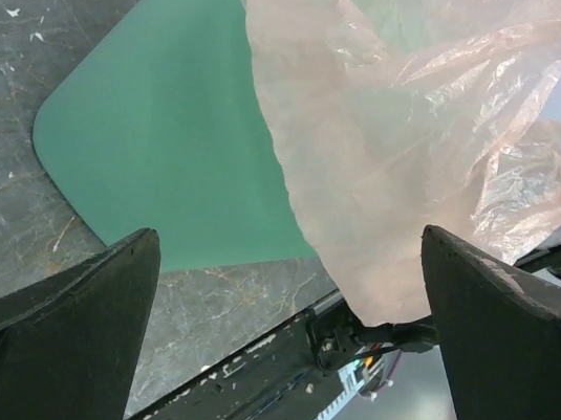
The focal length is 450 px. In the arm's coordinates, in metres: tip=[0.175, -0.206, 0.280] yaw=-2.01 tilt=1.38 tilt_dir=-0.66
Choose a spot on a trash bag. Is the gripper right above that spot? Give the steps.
Trash bag: at (400, 172)
Where the gripper would land: (2, 310)
Gap right in the picture ≈ 0.041 m
Gap up in the picture ≈ 0.030 m
Picture right, in the arm's axes = (cos(yaw), sin(yaw)) = (cos(-2.01), sin(-2.01)) = (-0.425, -0.905)
Picture up, in the arm's axes = (-sin(yaw), cos(yaw)) = (0.905, -0.425)
Move = gap right × picture right + gap up × picture up = 0.041 × (-0.425, -0.905) + 0.030 × (0.905, -0.425) = (0.010, -0.050) m
Goal = tip + move = (0.175, -0.206) + (0.010, -0.050) = (0.185, -0.256) m
Length of the move = √(0.010² + (-0.050)²) = 0.051 m
Lined up (within 0.02 m)? 0.051 ≥ 0.02, so no
